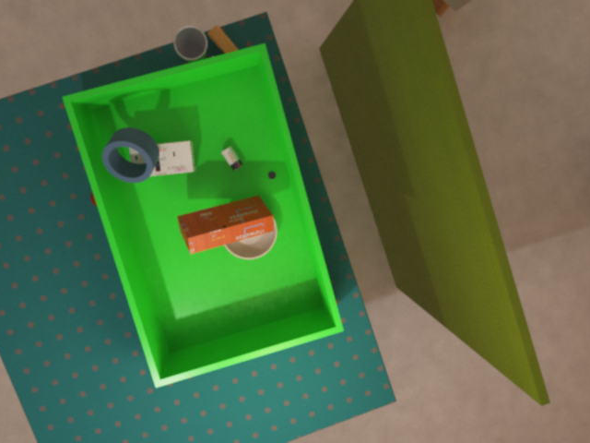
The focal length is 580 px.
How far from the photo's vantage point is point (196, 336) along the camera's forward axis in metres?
1.35

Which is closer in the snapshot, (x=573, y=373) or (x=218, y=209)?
(x=218, y=209)

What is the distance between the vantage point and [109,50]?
2.15m

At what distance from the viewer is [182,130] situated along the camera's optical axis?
1.30m

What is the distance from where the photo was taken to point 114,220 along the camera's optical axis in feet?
3.90

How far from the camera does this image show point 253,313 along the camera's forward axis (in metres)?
1.36

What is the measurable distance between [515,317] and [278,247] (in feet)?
1.75

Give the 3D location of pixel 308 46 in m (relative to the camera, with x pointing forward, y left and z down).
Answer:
(2.213, -0.050, -0.664)

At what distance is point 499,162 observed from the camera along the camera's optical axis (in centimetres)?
233.2

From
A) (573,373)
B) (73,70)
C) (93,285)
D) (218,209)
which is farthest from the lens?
(573,373)

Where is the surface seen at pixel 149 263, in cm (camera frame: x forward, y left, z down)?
(132.4, 33.0, 9.5)

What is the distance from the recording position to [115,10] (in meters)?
2.13

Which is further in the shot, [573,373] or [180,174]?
[573,373]

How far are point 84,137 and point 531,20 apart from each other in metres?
1.87

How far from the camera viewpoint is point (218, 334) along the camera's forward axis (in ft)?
4.45

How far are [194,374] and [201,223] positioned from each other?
307mm

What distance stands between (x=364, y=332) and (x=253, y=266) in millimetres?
311
